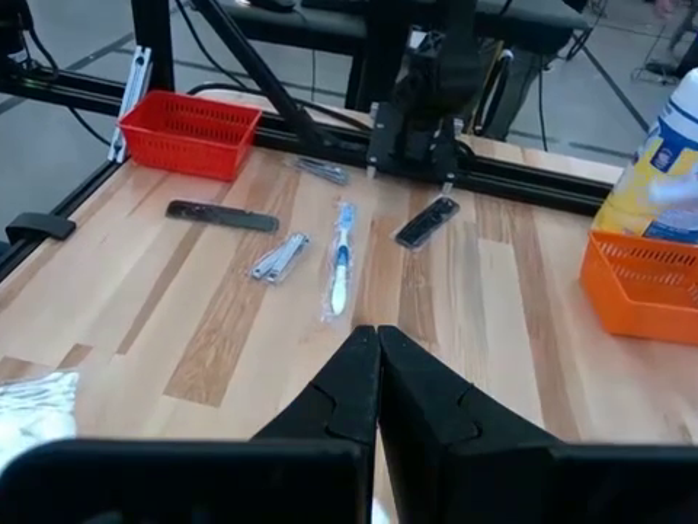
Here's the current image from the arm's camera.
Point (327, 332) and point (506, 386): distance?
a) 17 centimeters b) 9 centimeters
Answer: a
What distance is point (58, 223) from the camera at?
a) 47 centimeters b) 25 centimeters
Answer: a
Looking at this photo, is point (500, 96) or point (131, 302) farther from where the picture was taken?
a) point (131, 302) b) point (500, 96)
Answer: b
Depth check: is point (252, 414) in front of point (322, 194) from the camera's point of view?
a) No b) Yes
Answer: b
